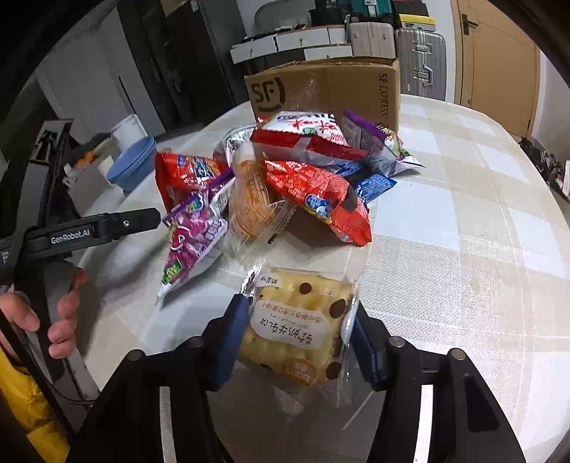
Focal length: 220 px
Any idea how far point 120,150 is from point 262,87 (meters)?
Roughly 0.946m.
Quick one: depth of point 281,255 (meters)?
Point 281,255 sits about 0.184m away.
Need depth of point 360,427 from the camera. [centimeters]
Around 9.5cm.
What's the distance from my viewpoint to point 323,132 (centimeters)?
I'd estimate 15.4cm.
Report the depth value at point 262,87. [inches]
Its depth is about 9.9in.
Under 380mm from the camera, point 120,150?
no
